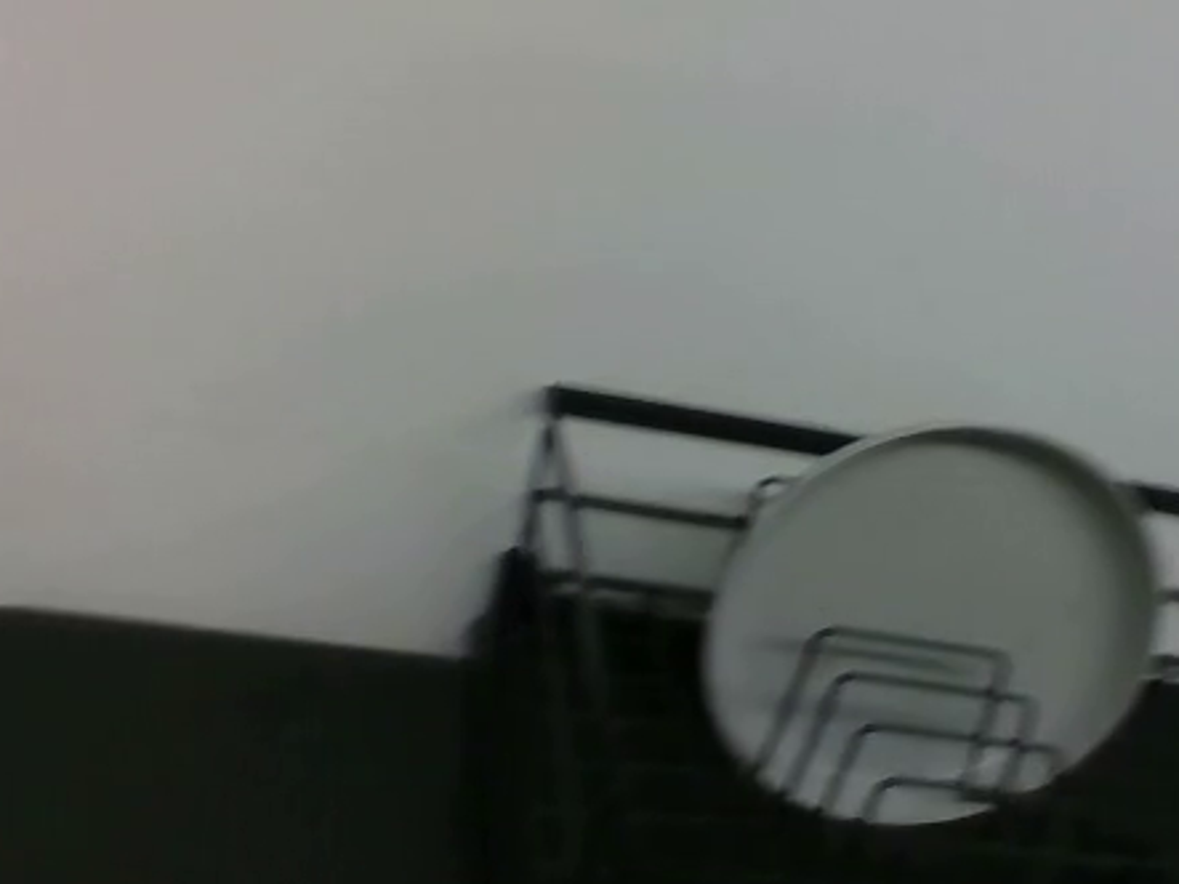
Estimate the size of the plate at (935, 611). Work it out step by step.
True size ≈ 18.6 cm
Opposite edges: (715, 601), (1147, 649)
Size in the image = √((1147 - 715)² + (649 - 601)²) = 435 px
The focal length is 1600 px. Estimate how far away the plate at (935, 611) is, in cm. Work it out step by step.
Distance = focal length · true size / size in the image = 1600 · 18.6 / 435 = 68.4 cm
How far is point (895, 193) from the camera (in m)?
0.68
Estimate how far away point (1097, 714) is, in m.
0.70
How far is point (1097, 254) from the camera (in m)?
0.71
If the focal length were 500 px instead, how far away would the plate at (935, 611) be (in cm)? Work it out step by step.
Distance = focal length · true size / size in the image = 500 · 18.6 / 435 = 21.4 cm
